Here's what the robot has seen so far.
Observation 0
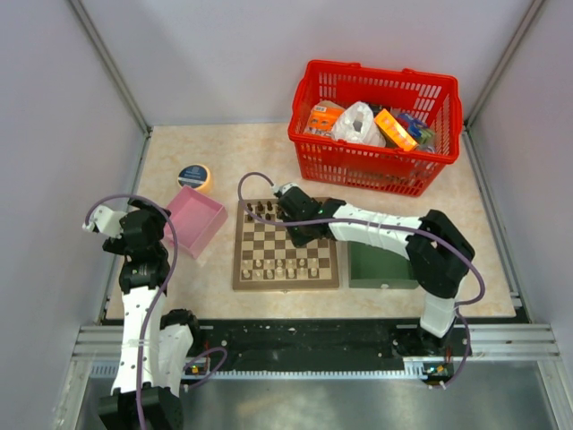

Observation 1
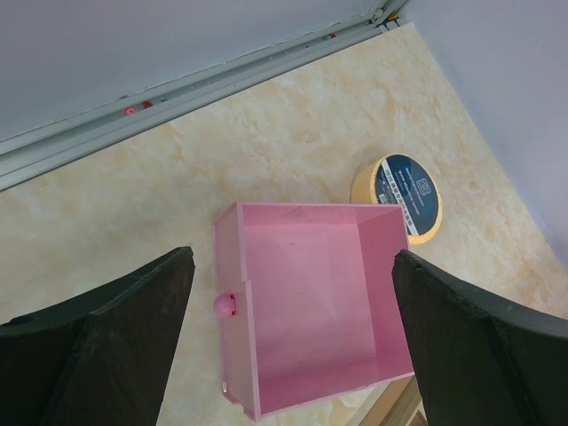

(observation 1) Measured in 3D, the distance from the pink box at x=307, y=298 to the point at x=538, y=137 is 0.441 m.
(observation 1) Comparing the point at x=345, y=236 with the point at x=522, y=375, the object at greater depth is the point at x=345, y=236.
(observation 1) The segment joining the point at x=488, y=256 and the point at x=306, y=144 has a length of 0.314 m.
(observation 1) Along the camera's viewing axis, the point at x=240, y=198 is 0.337 m out.
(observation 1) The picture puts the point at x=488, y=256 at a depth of 0.488 m.
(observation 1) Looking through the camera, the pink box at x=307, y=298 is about 0.338 m away.
